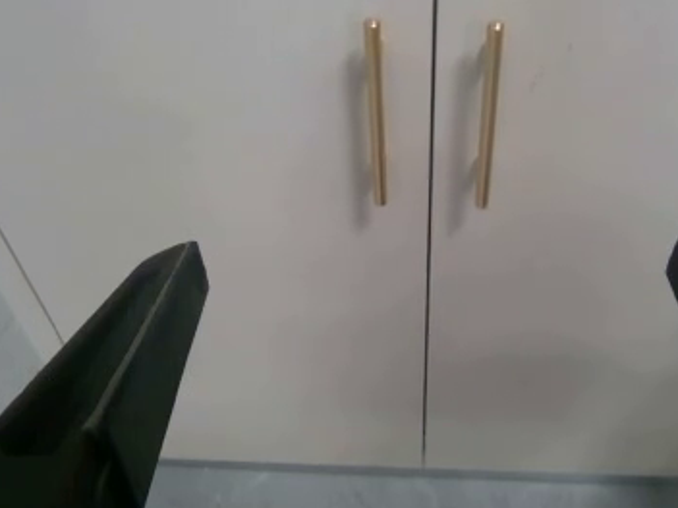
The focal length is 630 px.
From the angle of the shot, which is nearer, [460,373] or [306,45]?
[306,45]

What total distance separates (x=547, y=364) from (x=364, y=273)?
22.0 centimetres

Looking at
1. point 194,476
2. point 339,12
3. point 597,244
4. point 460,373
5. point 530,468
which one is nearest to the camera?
point 339,12

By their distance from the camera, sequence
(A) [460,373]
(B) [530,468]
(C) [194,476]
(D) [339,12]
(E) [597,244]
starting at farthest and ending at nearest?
(C) [194,476] → (B) [530,468] → (A) [460,373] → (E) [597,244] → (D) [339,12]

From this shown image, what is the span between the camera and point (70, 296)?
2.066 ft

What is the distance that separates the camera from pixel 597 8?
384 millimetres

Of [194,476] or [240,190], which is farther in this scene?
[194,476]

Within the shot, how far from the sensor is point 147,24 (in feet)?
1.419

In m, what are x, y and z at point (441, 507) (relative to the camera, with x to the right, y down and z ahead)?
(0.142, 0.355, 0.856)

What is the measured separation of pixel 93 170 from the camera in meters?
0.523

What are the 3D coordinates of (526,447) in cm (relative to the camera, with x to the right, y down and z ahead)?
(22.4, 23.2, 72.9)

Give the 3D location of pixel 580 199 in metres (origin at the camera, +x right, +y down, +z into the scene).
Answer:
(0.189, -0.043, 0.482)

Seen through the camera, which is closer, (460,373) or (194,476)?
(460,373)

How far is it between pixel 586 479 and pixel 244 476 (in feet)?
1.629

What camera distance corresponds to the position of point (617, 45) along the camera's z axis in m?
0.397

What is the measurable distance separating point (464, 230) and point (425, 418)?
28.4 centimetres

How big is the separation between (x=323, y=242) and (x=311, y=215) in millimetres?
30

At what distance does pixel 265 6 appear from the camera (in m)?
0.412

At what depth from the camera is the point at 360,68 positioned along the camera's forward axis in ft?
1.419

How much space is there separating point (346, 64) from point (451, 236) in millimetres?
169

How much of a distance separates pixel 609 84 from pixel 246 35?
24.5 cm

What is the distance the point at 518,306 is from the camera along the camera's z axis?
22.42 inches

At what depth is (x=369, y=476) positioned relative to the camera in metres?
0.898
